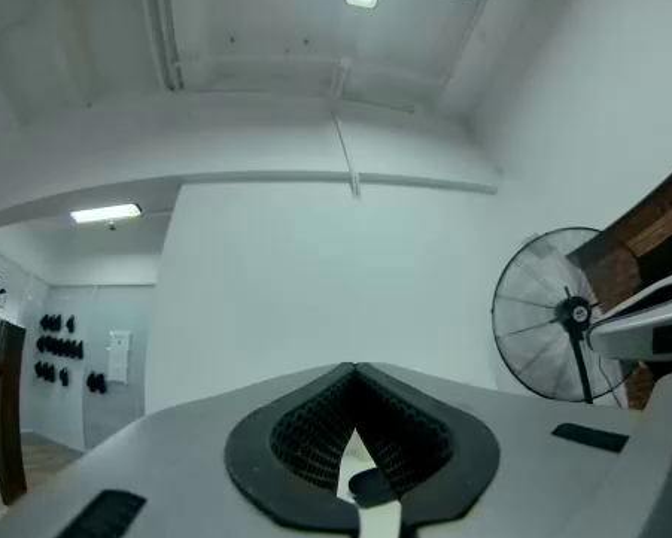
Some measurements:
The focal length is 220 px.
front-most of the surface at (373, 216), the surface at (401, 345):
the surface at (401, 345)
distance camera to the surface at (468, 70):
1.4 metres
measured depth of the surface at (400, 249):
1.1 metres
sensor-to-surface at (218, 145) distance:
1.2 metres
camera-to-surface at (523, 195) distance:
1.4 metres
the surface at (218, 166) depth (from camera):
1.2 metres
